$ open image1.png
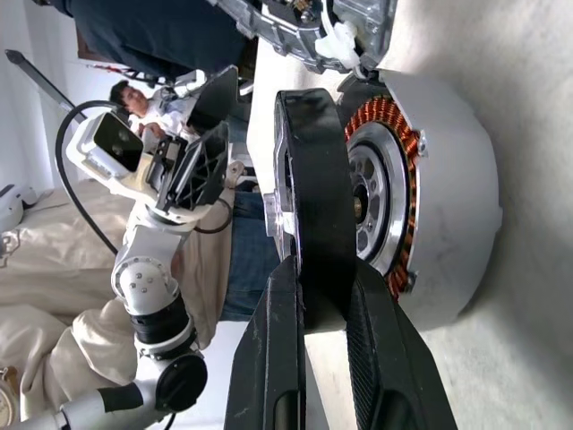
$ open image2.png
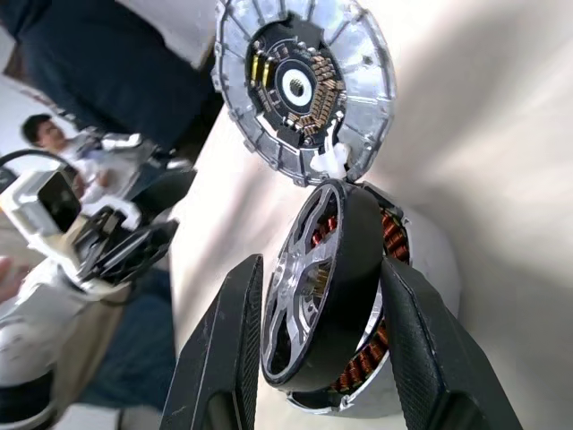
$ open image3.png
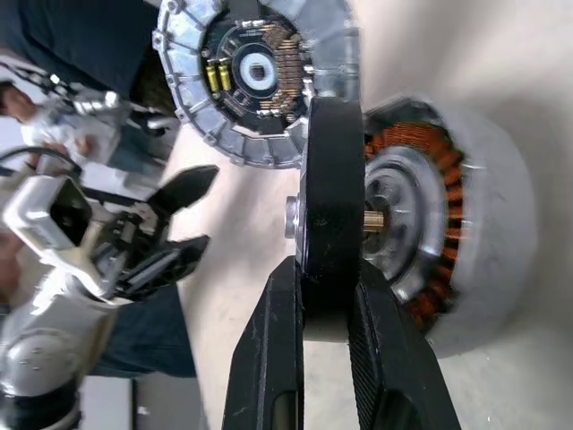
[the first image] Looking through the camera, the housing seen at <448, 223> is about 10.0 cm away.
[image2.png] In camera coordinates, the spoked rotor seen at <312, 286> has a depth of 11.2 cm.
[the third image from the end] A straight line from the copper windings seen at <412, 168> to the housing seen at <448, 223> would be 1.9 cm long.
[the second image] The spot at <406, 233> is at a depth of 11.9 cm.
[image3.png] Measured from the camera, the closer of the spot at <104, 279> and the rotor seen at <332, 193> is the rotor seen at <332, 193>.
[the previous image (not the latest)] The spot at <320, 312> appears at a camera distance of 9.1 cm.
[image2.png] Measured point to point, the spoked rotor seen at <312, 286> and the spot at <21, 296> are 29.2 cm apart.
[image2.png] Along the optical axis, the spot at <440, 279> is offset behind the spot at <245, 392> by 5.3 cm.
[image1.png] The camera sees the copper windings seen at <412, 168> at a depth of 9.9 cm.
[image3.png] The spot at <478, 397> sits 12.0 cm from the camera.
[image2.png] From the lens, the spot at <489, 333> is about 10.9 cm away.
